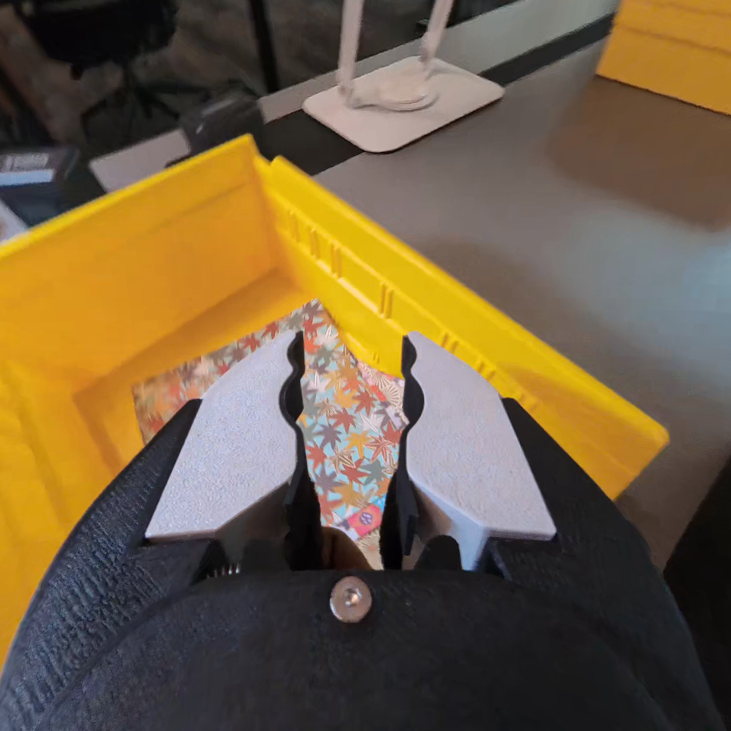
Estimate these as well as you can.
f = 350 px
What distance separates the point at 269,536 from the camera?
I'd estimate 69 mm.

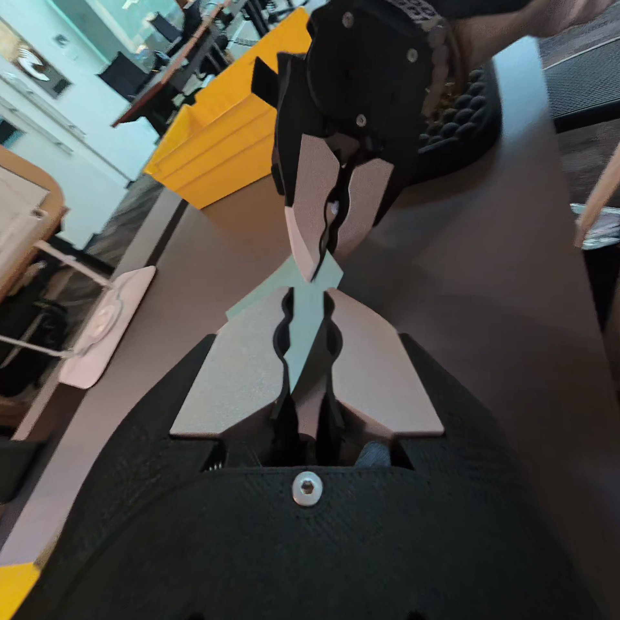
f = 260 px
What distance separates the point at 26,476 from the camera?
I'd estimate 375 mm.

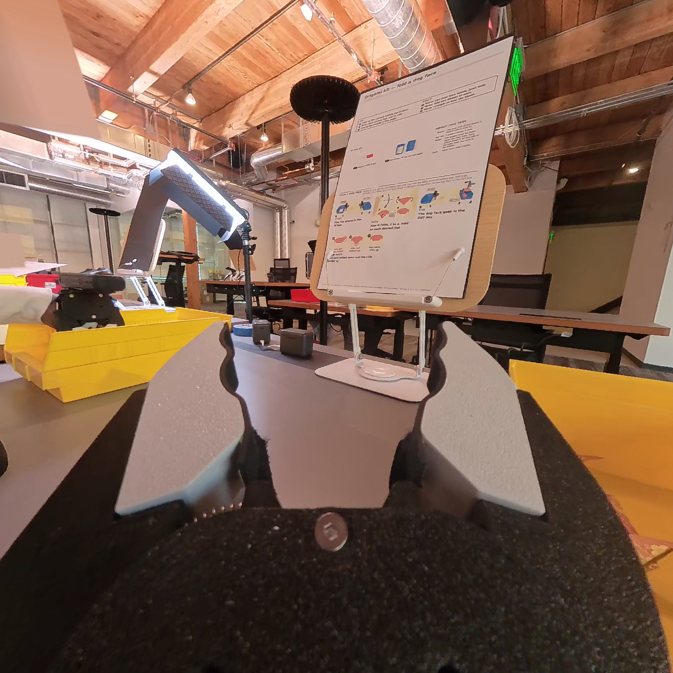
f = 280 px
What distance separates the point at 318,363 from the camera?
I'd estimate 636 mm.

